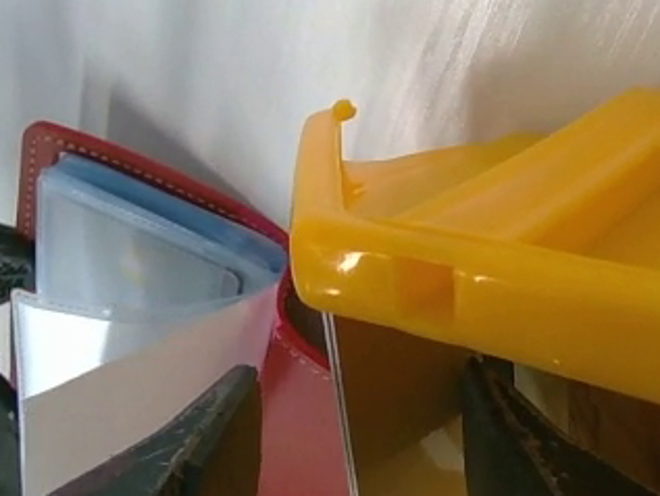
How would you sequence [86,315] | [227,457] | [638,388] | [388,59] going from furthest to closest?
[86,315]
[388,59]
[227,457]
[638,388]

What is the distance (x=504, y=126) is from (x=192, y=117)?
88 millimetres

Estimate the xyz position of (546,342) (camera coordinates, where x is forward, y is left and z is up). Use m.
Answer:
(0.076, -0.021, -0.009)

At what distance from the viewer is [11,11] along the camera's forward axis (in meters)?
0.242

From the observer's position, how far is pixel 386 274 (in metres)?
0.087

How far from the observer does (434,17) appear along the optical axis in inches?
6.10

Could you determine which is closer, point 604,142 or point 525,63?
point 604,142

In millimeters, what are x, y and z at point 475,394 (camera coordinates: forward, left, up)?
(125, -23, -23)

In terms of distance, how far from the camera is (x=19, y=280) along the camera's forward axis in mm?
231

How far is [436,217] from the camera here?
0.094 meters

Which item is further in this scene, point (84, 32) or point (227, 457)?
point (84, 32)

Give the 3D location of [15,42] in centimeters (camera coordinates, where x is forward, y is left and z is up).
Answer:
(24.7, 9.2, 6.0)

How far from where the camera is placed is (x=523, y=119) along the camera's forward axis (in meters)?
0.151

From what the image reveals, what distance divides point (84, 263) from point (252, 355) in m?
0.052

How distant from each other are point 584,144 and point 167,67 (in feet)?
0.412

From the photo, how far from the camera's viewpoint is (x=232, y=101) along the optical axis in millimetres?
198

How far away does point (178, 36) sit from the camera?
0.202 meters

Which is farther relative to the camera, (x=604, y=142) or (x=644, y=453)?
(x=644, y=453)

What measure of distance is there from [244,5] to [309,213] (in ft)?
0.333

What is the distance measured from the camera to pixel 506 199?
0.098 meters

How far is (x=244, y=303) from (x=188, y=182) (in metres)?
0.037

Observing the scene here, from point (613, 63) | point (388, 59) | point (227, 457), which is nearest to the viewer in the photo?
point (227, 457)
